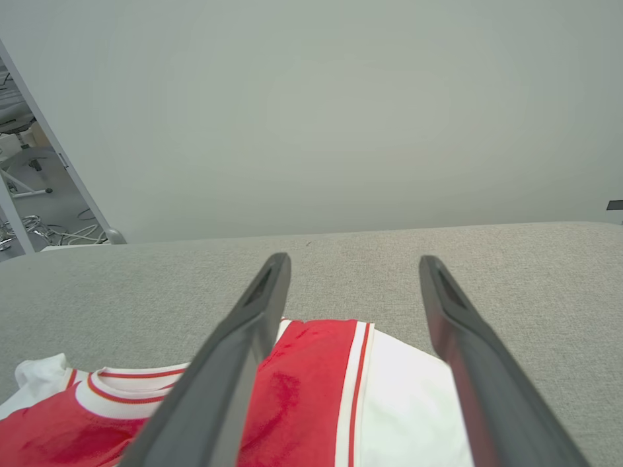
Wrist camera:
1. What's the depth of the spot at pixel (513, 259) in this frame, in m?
0.360 m
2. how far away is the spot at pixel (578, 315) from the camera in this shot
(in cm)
27.8 cm
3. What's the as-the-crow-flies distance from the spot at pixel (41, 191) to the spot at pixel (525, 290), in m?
2.744 m
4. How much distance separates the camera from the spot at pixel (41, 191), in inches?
87.1 in
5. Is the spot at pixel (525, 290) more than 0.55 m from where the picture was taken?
nope
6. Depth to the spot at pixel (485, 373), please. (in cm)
6.6 cm
